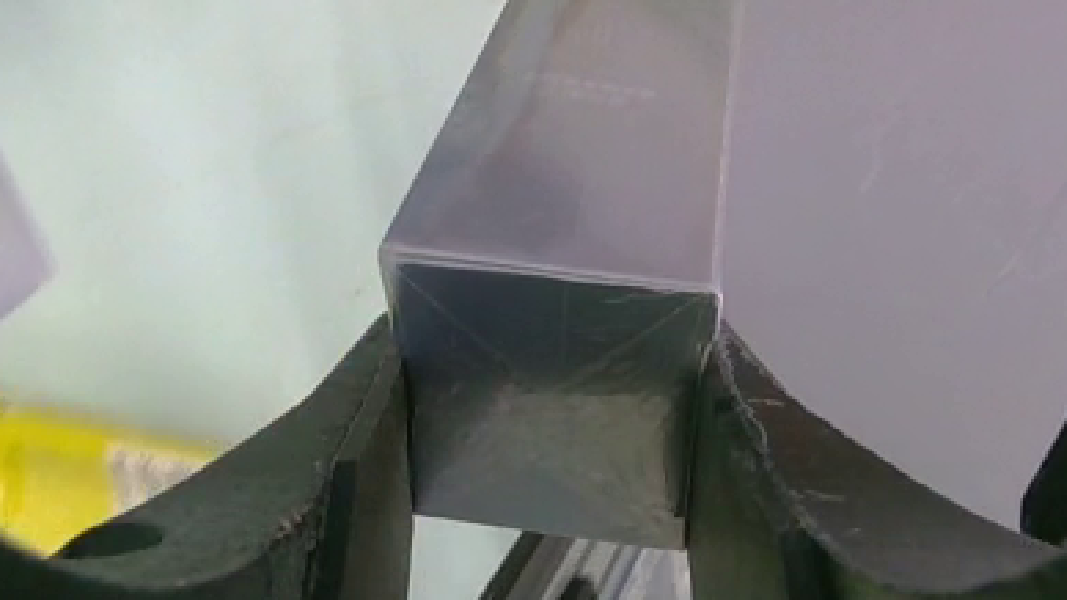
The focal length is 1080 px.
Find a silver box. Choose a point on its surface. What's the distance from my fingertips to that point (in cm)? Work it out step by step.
Where the fingertips would meet: pixel (554, 334), depth ≈ 14.9 cm
Silver box: pixel (548, 254), depth ≈ 11.7 cm
Forward = object depth − fingertip depth = 11.7 − 14.9 = -3.2 cm
Right of the fingertips ≈ 0.0 cm
Down from the fingertips ≈ -1.2 cm
Distance = √(forward² + right² + down²) = √((-3.2)² + 0.0² + (-1.2)²) = 3.4 cm
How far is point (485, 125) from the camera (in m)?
0.14
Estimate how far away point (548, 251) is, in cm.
11.7
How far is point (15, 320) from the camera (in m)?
0.27
